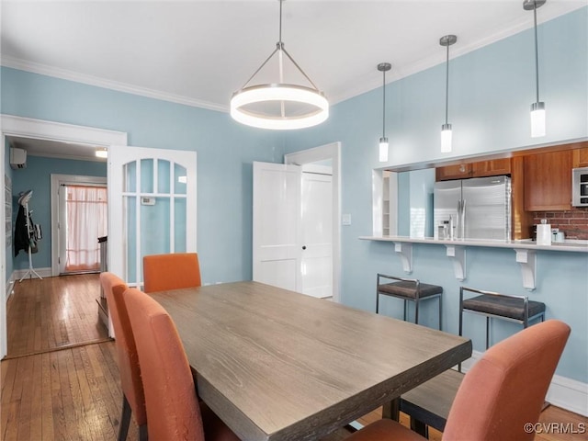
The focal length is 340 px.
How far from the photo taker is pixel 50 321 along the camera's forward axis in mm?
4020

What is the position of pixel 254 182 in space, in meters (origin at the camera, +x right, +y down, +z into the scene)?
(-0.47, -0.46, 4.02)

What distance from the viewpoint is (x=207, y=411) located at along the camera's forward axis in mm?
1377

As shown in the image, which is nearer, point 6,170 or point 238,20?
point 238,20

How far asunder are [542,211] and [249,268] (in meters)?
3.72

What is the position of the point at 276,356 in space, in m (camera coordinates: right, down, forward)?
(-0.07, 0.50, 1.22)

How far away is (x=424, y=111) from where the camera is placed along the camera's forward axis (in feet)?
9.63

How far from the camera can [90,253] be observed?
7.76 metres

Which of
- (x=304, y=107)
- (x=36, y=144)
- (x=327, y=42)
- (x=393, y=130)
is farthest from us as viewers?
(x=36, y=144)

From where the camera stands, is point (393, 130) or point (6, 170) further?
point (6, 170)

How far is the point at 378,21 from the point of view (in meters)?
2.32

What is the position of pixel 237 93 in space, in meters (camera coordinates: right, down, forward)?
(-0.30, -0.69, 1.81)

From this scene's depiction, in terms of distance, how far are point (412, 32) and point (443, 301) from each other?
2.14 meters

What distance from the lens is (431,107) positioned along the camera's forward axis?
2.89 m

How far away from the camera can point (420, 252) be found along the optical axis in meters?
3.02

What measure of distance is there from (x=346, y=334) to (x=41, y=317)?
14.3ft

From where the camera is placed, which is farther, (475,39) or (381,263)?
(381,263)

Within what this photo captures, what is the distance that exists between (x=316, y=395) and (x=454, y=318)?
2234mm

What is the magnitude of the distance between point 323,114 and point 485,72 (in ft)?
4.80

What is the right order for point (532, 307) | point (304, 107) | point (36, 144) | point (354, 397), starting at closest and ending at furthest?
1. point (354, 397)
2. point (532, 307)
3. point (304, 107)
4. point (36, 144)

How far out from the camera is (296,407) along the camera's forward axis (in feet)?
2.92

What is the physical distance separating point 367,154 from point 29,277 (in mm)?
7211

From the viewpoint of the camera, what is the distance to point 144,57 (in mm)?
2855
